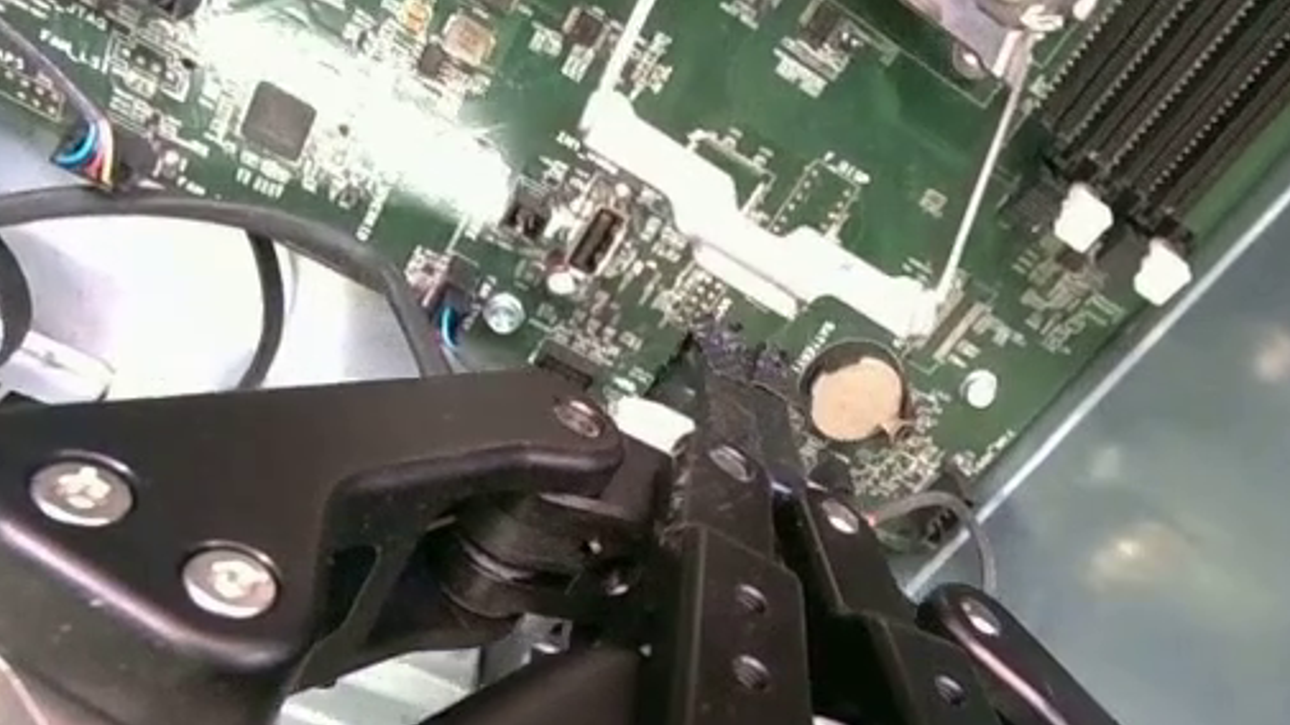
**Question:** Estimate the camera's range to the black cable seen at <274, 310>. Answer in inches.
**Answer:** approximately 8.0 inches

